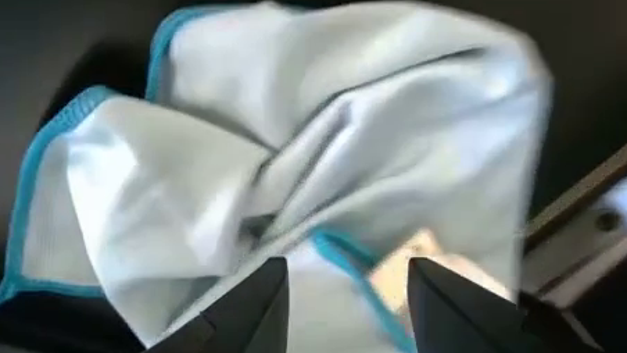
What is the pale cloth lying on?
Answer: A dark surface
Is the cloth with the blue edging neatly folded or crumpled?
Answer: The cloth is crumpled.
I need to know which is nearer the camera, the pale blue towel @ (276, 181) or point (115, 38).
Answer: point (115, 38)
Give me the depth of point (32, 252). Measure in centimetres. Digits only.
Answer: 17.7
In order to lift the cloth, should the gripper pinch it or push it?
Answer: Pinch
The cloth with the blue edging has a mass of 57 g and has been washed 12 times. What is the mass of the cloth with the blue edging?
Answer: 57 g
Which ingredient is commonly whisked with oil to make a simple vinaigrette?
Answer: Vinegar
